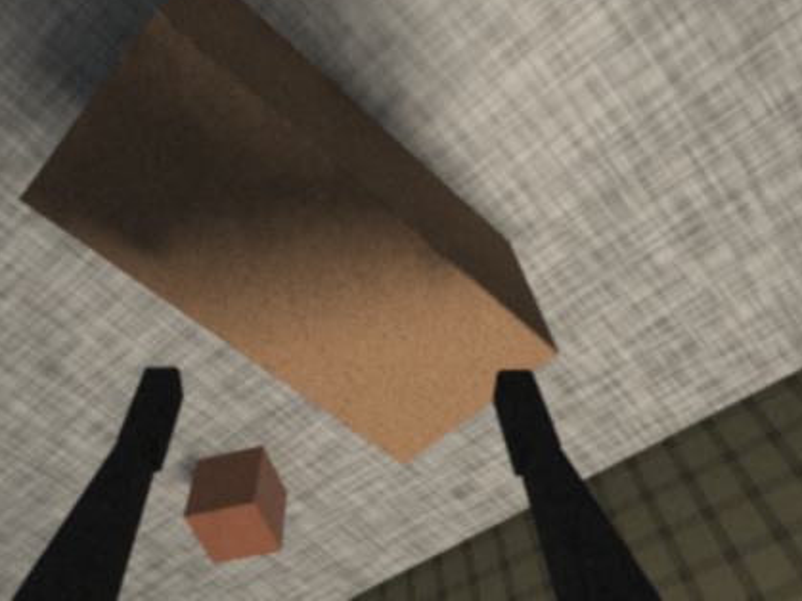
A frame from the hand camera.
How far does the TCP still need to travel forward to reach the level of the box at x=291, y=224?
Options: 5 cm | 19 cm | 10 cm | 3 cm
-> 5 cm
Range to the block at x=236, y=506?
Options: 5 cm | 17 cm | 9 cm | 32 cm
-> 32 cm
What distance along the pointing axis separates the jaws from the point at x=326, y=563?
Options: 13 cm | 30 cm | 46 cm | 20 cm
-> 13 cm
The block at x=236, y=506 - up or down from the tool axis in the wrist image?
Options: up | down
-> down
does the gripper's pointing line pass within 1 cm of the box at x=291, y=224
Options: Yes | No
-> No
Is it an upward or downward move in the gripper's image to point at the point at x=326, y=563?
Options: up | down
-> down
How far do the fingertips need to slide left or right to match up with the block at x=236, y=506?
Options: right: 5 cm | left: 5 cm
-> left: 5 cm
